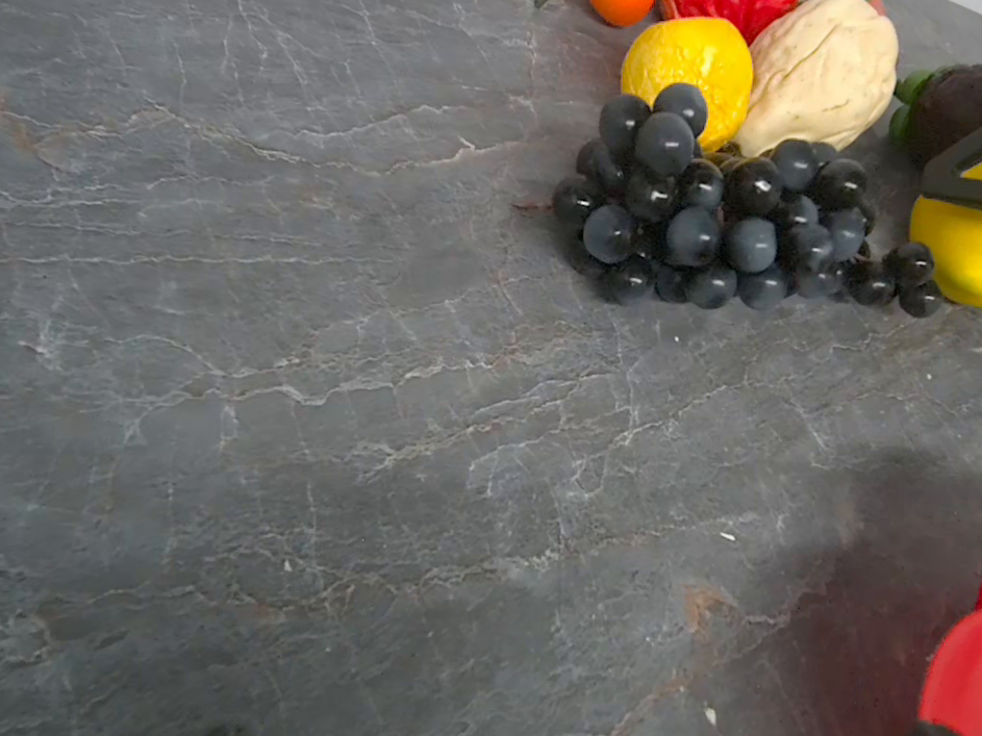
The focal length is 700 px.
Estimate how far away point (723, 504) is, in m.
0.241
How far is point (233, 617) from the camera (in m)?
0.166
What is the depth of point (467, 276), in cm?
24.1
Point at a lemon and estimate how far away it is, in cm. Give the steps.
Location: (691, 48)
Edges: (643, 31), (747, 109)
Apparent span = sqrt((747 - 643)^2 + (109 - 31)^2) = 130 px
Actual span: about 5.3 cm
Depth = focal length * actual span / apparent span = 700 * 5.3 / 130 = 28.5 cm
